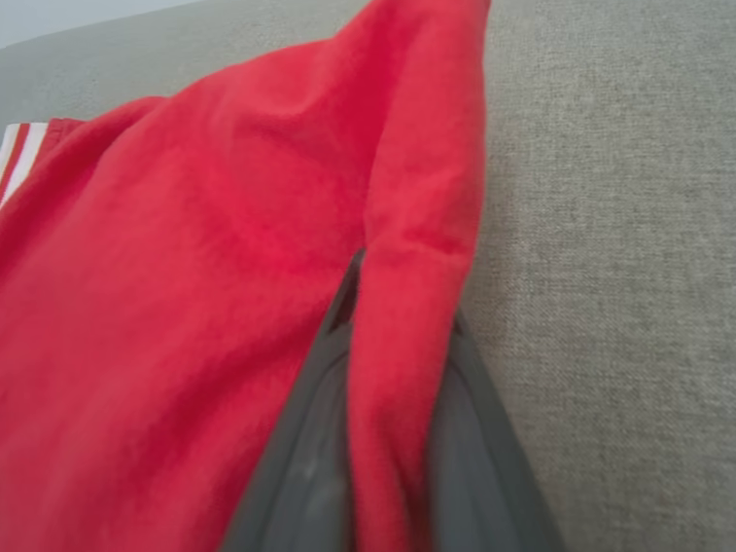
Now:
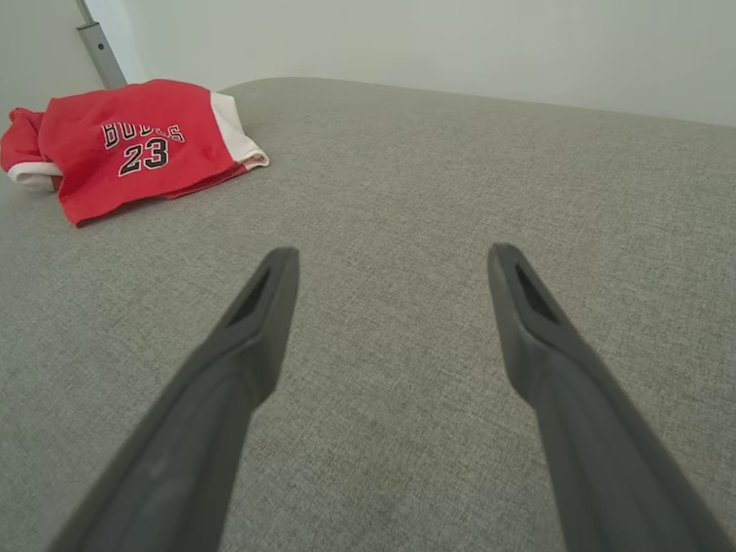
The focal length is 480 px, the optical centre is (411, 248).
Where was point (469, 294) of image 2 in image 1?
hidden
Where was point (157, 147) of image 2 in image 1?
out of view
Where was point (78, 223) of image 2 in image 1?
out of view
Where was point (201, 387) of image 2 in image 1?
on the gripper
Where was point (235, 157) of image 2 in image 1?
out of view
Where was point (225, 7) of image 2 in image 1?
out of view
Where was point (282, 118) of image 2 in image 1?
out of view
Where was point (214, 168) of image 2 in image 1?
out of view
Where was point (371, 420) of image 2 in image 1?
out of view
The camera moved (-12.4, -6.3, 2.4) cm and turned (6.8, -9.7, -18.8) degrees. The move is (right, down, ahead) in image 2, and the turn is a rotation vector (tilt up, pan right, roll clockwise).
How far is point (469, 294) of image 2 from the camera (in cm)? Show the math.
In image 1: hidden, so can't triangulate
Depth ≈ 21.1 cm
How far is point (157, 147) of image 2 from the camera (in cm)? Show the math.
In image 1: out of view, so can't triangulate
Depth ≈ 35.3 cm
